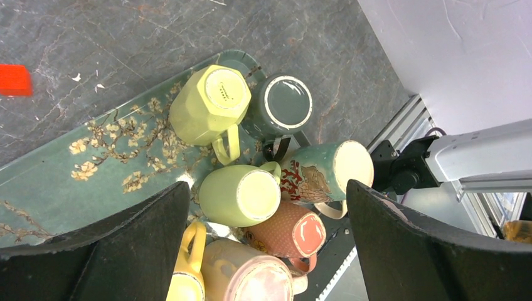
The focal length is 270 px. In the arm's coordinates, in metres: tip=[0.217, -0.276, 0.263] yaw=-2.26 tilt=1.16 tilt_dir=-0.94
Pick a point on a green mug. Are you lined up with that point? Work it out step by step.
Green mug: pixel (239, 194)
Going straight down, the gripper lands at: (175, 200)
Error right in the picture ~ 0.046 m
Error up in the picture ~ 0.003 m
Picture right, in the arm's axes = (cos(yaw), sin(yaw)) = (cos(-2.26), sin(-2.26)) = (-0.636, -0.772)
Picture up, in the arm's axes = (-sin(yaw), cos(yaw)) = (0.772, -0.636)
Move = error right * picture right + error up * picture up = 0.046 * (-0.636, -0.772) + 0.003 * (0.772, -0.636) = (-0.027, -0.037) m
Goal = tip + move = (0.217, -0.276) + (-0.027, -0.037) = (0.190, -0.313) m
Distance to move = sqrt((-0.027)**2 + (-0.037)**2) = 0.046 m
Lined up (within 0.02 m)? 0.046 >= 0.02, so no
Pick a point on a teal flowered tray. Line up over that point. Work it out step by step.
Teal flowered tray: pixel (91, 174)
Going straight down, the gripper lands at: (175, 200)
Error right in the picture ~ -0.098 m
Error up in the picture ~ 0.029 m
Picture right, in the arm's axes = (cos(yaw), sin(yaw)) = (cos(-2.26), sin(-2.26)) = (-0.636, -0.772)
Picture up, in the arm's axes = (-sin(yaw), cos(yaw)) = (0.772, -0.636)
Move = error right * picture right + error up * picture up = -0.098 * (-0.636, -0.772) + 0.029 * (0.772, -0.636) = (0.085, 0.057) m
Goal = tip + move = (0.217, -0.276) + (0.085, 0.057) = (0.302, -0.219) m
Distance to move = sqrt(0.085**2 + 0.057**2) = 0.102 m
Lined up before moving (within 0.02 m)? 0.102 >= 0.02, so no
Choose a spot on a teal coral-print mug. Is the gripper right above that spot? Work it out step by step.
Teal coral-print mug: pixel (320, 166)
Going straight down, the gripper lands at: (175, 200)
Error right in the picture ~ 0.149 m
Error up in the picture ~ 0.039 m
Picture right, in the arm's axes = (cos(yaw), sin(yaw)) = (cos(-2.26), sin(-2.26)) = (-0.636, -0.772)
Picture up, in the arm's axes = (-sin(yaw), cos(yaw)) = (0.772, -0.636)
Move = error right * picture right + error up * picture up = 0.149 * (-0.636, -0.772) + 0.039 * (0.772, -0.636) = (-0.065, -0.140) m
Goal = tip + move = (0.217, -0.276) + (-0.065, -0.140) = (0.152, -0.416) m
Distance to move = sqrt((-0.065)**2 + (-0.140)**2) = 0.154 m
Lined up (within 0.02 m)? 0.154 >= 0.02, so no
